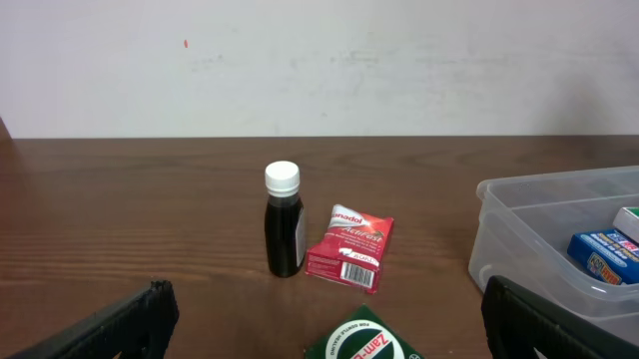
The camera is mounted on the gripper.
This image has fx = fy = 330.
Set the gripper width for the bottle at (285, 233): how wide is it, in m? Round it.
0.04 metres

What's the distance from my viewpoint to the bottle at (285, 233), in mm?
293 millimetres

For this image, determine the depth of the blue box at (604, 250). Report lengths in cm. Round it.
31 centimetres

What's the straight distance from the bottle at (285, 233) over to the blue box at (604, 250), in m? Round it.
0.30 metres

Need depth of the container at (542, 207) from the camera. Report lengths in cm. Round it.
32 centimetres

